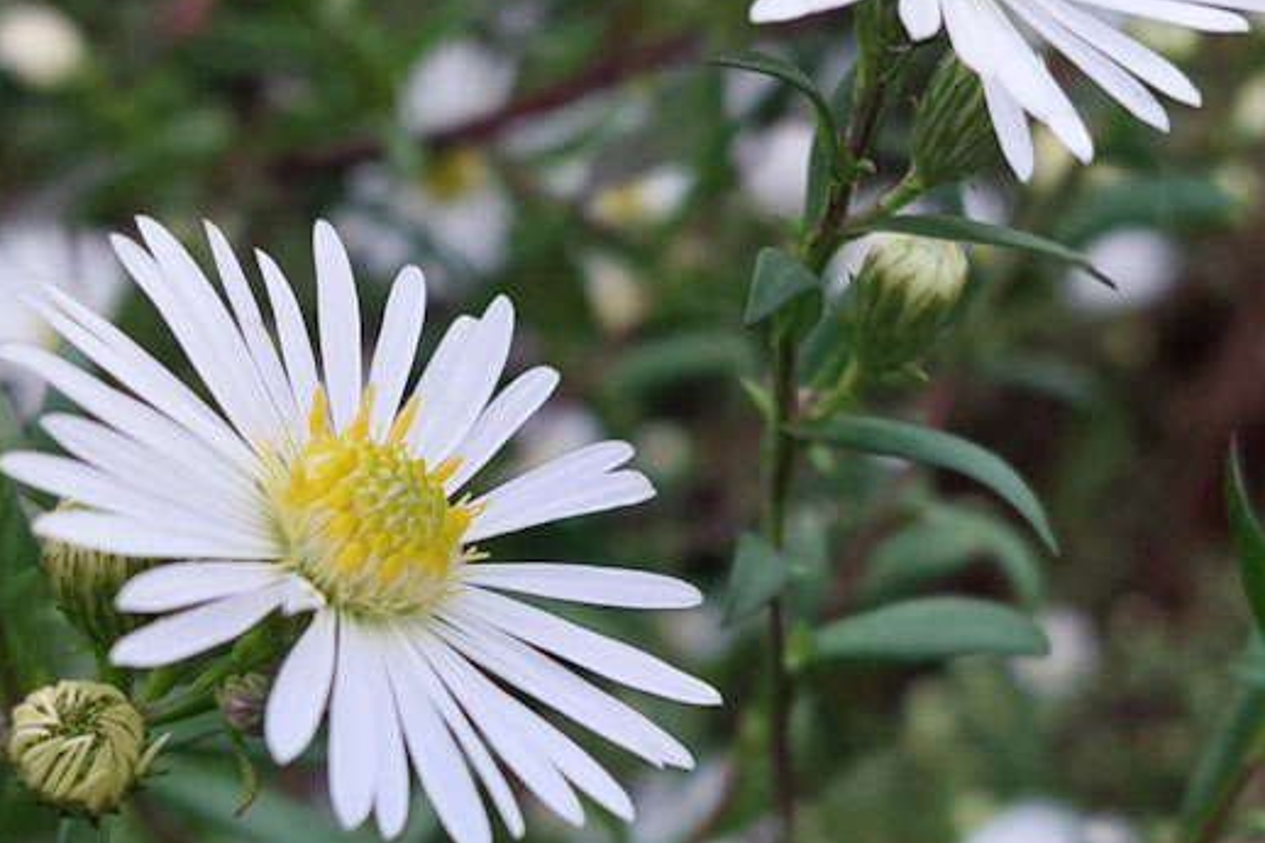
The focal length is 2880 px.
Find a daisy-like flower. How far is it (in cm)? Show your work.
Position in the image: (352, 536)
Edges: (50, 291), (631, 805)
Apparent span = √((631 - 50)² + (805 - 291)²) = 776 px
True span ≈ 2.6 cm
Depth = focal length · true span / apparent span = 2880 · 2.6 / 776 = 9.6 cm
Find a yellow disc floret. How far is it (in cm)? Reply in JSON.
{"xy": [369, 516], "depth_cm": 9.6}
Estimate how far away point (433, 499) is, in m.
0.097
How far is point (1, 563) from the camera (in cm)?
10.1
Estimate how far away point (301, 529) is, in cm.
9.5
